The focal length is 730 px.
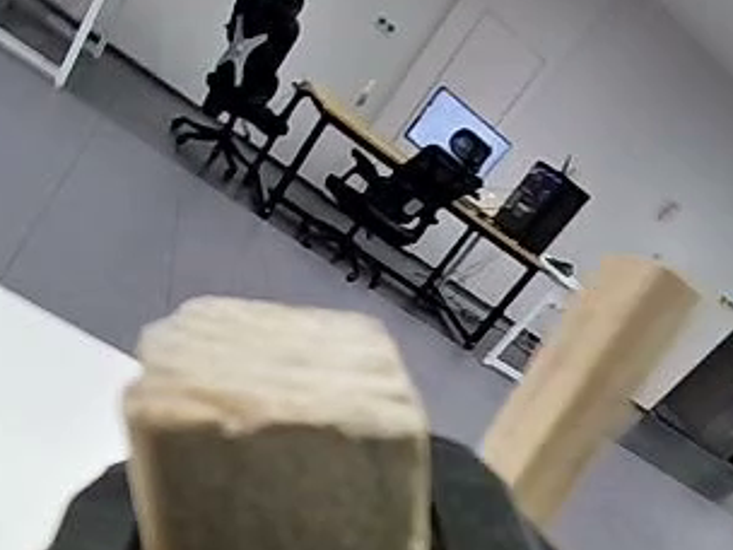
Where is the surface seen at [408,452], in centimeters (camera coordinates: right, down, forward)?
(0.4, 1.4, 5.8)

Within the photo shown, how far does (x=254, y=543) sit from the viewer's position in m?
0.057

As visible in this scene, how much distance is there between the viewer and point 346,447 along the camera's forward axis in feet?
0.188

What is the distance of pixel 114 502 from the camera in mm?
65

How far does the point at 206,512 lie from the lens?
5.6 cm

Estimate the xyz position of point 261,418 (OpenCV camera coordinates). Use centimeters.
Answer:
(-0.8, 1.1, 5.7)

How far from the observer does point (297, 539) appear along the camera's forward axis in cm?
5.7

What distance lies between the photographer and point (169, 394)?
5.9 centimetres

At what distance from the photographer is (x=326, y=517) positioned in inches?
2.26

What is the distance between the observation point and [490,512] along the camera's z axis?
0.068 m

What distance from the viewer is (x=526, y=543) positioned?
6.5 cm
